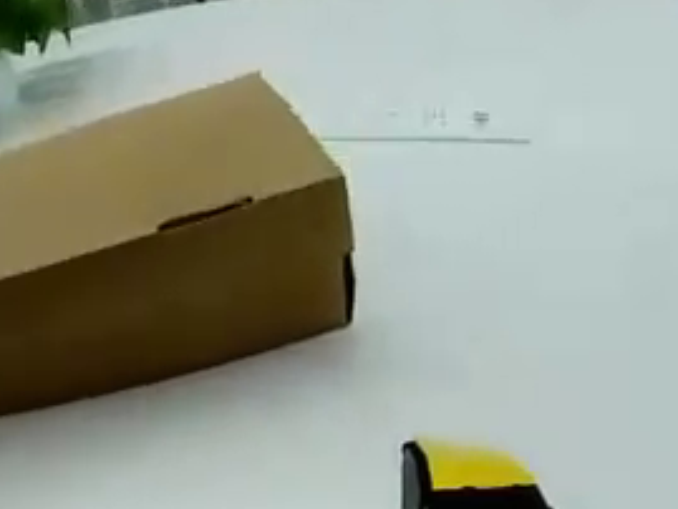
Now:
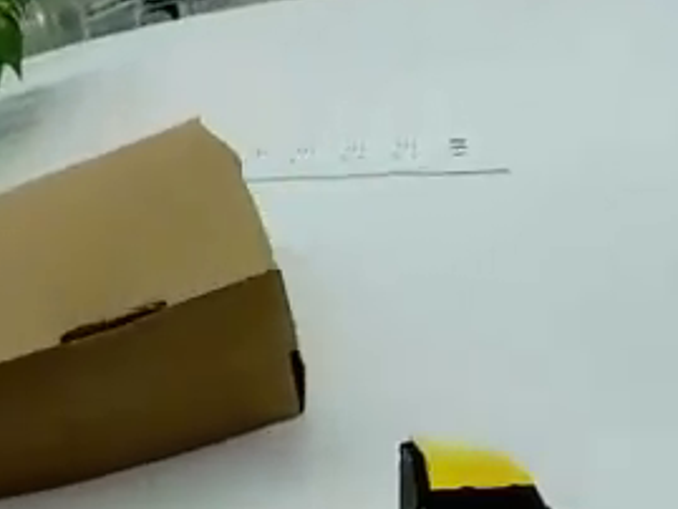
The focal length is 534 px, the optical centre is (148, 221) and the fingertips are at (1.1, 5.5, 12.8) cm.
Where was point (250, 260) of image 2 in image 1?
[316, 172]
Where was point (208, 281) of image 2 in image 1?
[282, 185]
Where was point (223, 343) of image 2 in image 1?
[290, 244]
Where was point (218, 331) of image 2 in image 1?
[285, 231]
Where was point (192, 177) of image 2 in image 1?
[253, 116]
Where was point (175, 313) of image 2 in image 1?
[256, 210]
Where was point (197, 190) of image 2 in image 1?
[258, 126]
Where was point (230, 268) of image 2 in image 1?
[302, 176]
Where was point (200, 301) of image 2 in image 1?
[277, 199]
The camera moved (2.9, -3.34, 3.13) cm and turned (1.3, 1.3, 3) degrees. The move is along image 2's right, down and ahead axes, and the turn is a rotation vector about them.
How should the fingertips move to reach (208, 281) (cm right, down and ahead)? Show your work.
Same point in image 1: (282, 185)
Lens distortion: small
Corrected for the turn = (282, 185) rotated by (-1.3, -1.3, -3) degrees = (267, 191)
Shift in y = 191 − 281 = -90 px
Pixels from centre = 191 − 221 = -30 px
Depth = (focal length × move down − pixels from centre × move ahead) / shift = (534 × (-3.34) − (-30) × 3.13) / (-90) = (-1783.56 − (-93.9)) / (-90) = -1689.66 / (-90) = 18.8 cm
Right of the camera = (x − centre x) × depth / focal length = (208 − 148) × 18.8 / 534 = 2.1 cm
Down from the camera = (y − centre y) × depth / focal length = (281 − 221) × 18.8 / 534 = 2.1 cm
From the fingertips = (right, down, depth) − fingertips = (2.1, 2.1, 18.8) − (1.1, 5.5, 12.8) = (1.0, -3.4, 6.0) cm
Is that point where the fingertips would close? no
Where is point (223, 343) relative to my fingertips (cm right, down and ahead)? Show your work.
Same point in image 1: (290, 244)
Lens distortion: small
Corrected for the turn = (290, 244) rotated by (-1.3, -1.3, -3) degrees = (279, 249)
Shift in y = 249 − 343 = -94 px
Pixels from centre = 249 − 221 = 28 px
Depth = (focal length × move down − pixels from centre × move ahead) / shift = (534 × (-3.34) − 28 × 3.13) / (-94) = (-1783.56 − 87.64) / (-94) = -1871.2 / (-94) = 19.9 cm
Right of the camera ≈ 2.8 cm
Down from the camera ≈ 4.7 cm
From the fingertips = (right, down, depth) − fingertips = (2.8, 4.7, 19.9) − (1.1, 5.5, 12.8) = (1.7, -0.8, 7.1) cm
Is that point where the fingertips would close? no
